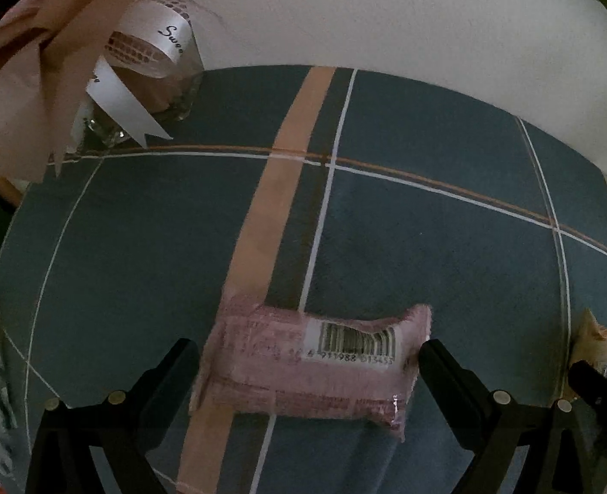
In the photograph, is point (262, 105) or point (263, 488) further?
point (262, 105)

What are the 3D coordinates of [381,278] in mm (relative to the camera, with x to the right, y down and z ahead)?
(43, 17, 141)

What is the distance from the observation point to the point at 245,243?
15.4 centimetres

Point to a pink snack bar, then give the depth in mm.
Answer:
(313, 371), 91 mm

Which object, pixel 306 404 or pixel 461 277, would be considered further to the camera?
pixel 461 277

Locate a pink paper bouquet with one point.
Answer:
(51, 57)

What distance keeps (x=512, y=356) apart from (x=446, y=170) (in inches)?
5.44

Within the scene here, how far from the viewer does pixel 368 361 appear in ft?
0.297

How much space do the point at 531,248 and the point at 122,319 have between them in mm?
292

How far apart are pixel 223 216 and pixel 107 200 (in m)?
0.124

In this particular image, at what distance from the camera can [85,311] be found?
142mm

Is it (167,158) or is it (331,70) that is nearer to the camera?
(167,158)

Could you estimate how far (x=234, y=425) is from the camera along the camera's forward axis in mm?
112

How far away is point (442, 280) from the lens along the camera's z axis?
5.42 inches

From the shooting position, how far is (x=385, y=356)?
9.2 centimetres

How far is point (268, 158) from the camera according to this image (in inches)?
7.16

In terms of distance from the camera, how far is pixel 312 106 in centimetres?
20.6

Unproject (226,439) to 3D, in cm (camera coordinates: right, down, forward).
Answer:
(-4.2, 10.1, 10.8)

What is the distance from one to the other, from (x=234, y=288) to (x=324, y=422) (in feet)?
0.287
